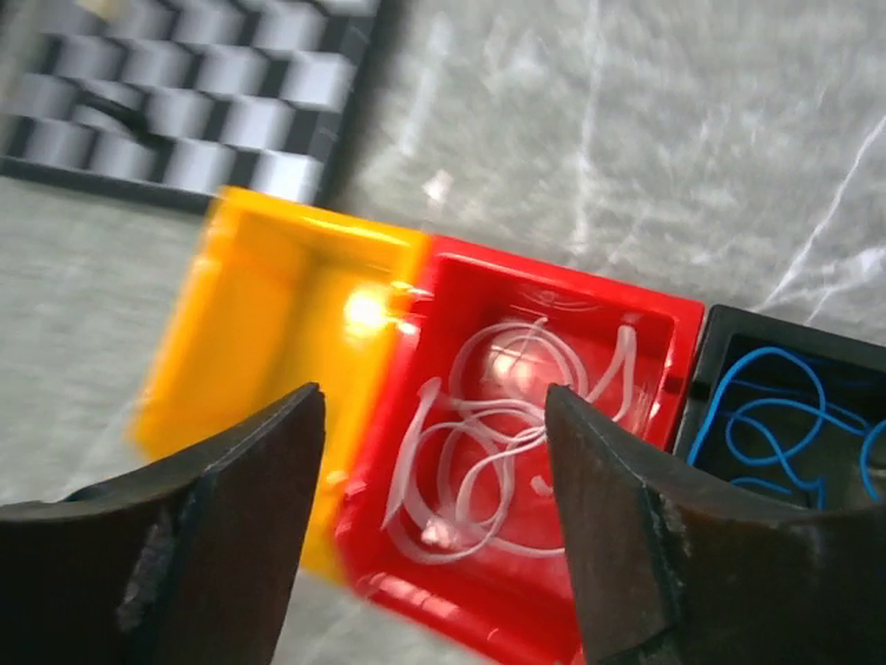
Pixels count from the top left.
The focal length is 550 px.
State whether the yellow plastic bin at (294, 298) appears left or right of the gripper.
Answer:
left
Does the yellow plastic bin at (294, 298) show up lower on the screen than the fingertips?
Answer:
no
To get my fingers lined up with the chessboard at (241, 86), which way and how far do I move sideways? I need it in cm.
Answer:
left: 14.2
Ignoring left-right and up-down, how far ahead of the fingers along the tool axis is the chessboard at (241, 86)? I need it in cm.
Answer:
28.4
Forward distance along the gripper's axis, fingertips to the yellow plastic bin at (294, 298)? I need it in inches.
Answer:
6.1
